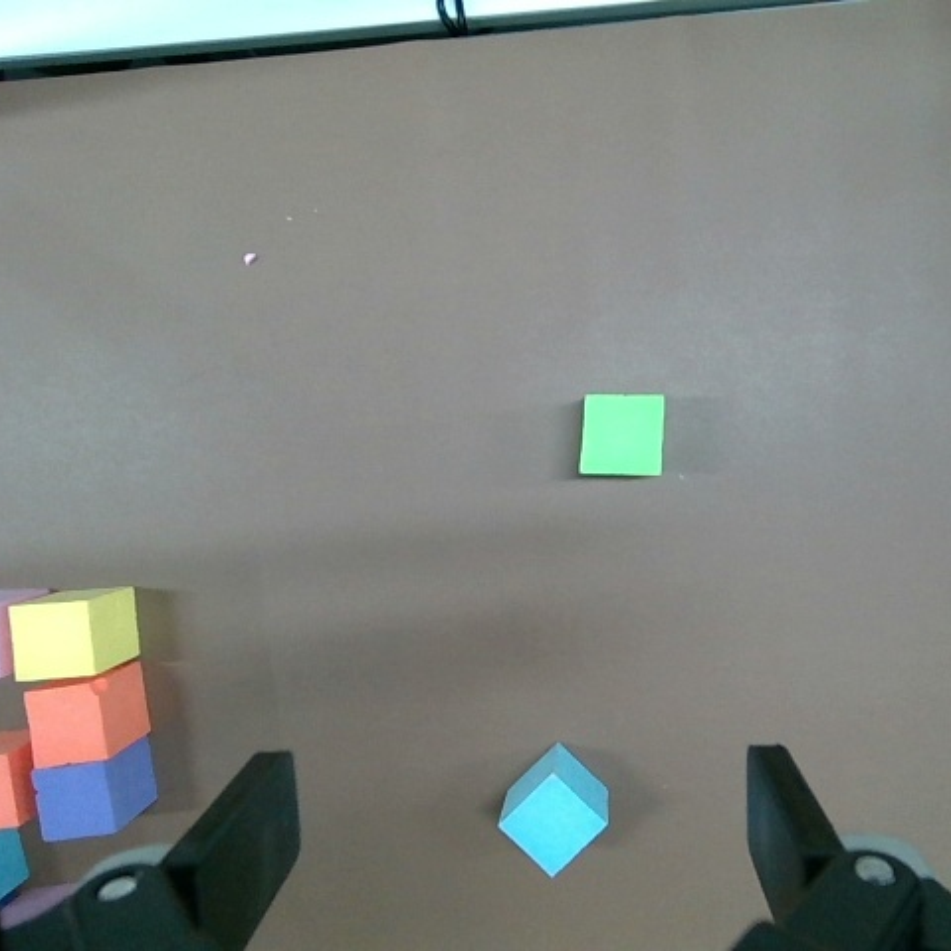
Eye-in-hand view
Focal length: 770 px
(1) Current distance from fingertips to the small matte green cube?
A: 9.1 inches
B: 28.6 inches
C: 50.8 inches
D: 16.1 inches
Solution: D
